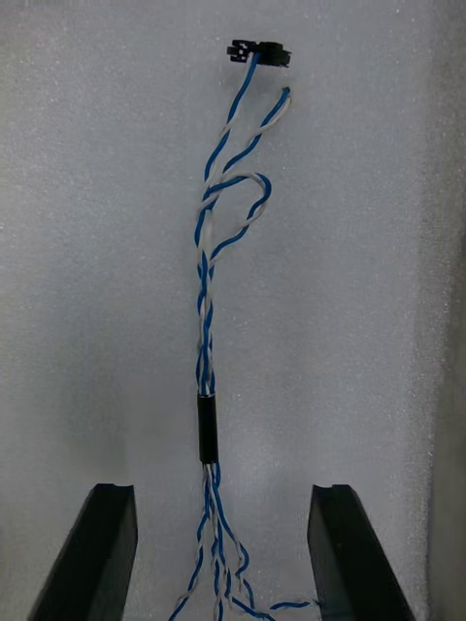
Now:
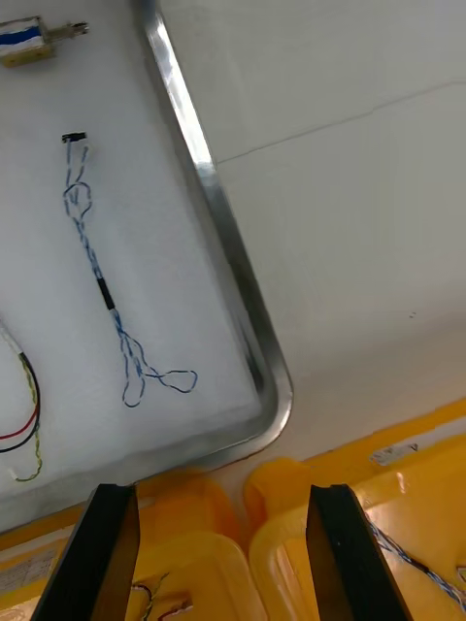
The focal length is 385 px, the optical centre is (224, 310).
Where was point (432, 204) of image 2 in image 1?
out of view
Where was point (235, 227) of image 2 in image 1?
out of view
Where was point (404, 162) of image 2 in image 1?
out of view
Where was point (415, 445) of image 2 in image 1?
out of view
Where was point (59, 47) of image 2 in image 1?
out of view
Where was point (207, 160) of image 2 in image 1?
out of view
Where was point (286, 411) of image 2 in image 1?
out of view
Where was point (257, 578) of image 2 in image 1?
out of view
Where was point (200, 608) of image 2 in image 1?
out of view
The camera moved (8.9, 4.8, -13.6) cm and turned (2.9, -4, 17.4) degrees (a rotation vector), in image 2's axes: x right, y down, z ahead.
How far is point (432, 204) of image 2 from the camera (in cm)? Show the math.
Match in image 1: out of view, so can't triangulate
Depth by eye ≈ 25.9 cm
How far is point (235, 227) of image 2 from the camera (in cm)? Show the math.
Match in image 1: out of view, so can't triangulate
Depth by eye ≈ 22.3 cm
